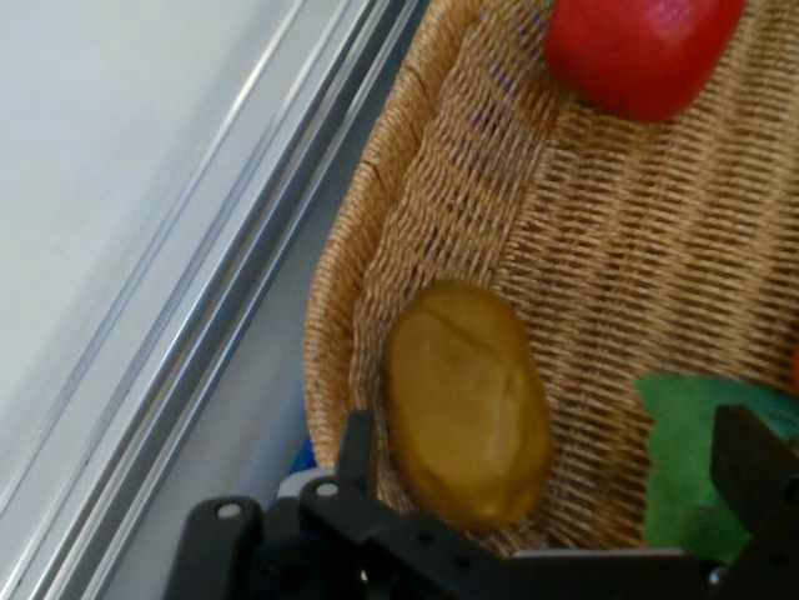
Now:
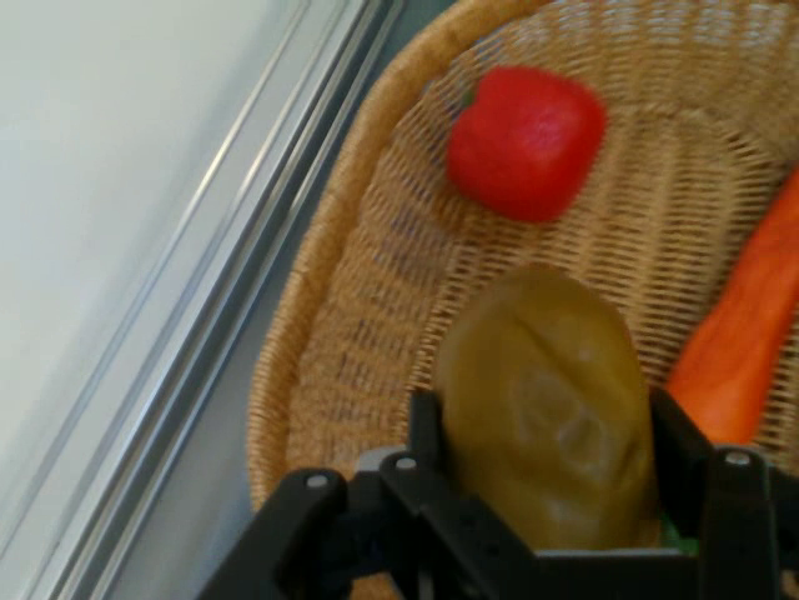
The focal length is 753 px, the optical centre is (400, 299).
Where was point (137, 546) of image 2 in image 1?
[172, 472]
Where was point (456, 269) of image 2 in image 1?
[547, 176]
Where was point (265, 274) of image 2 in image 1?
[318, 182]
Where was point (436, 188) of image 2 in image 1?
[526, 79]
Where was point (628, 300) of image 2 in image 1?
[758, 218]
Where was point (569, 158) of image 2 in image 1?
[705, 35]
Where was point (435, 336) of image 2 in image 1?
[520, 253]
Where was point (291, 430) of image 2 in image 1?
[354, 350]
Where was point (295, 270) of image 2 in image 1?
[365, 161]
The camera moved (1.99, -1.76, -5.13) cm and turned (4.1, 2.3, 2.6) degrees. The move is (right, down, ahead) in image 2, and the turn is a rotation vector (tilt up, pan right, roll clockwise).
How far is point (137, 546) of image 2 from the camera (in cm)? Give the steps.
Same point in image 1: (172, 472)
Lens distortion: small
Corrected for the turn = (172, 472) rotated by (-4.1, -2.3, -2.6) degrees = (143, 544)
Parallax in x = 143 − 137 = 6 px, too small to triangulate
Depth ≈ 43.9 cm
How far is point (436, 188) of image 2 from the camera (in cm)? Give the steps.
Same point in image 1: (526, 79)
Lens distortion: small
Corrected for the turn = (526, 79) rotated by (-4.1, -2.3, -2.6) degrees = (484, 133)
Parallax in y = 133 − 188 = -55 px
Pixels from centre = 133 − 299 = -166 px
Depth = (focal length × move down − pixels from centre × move ahead) / parallax = (753 × (-1.76) − (-166) × (-5.13)) / (-55) = (-1325.28 − 851.58) / (-55) = -2176.86 / (-55) = 39.6 cm
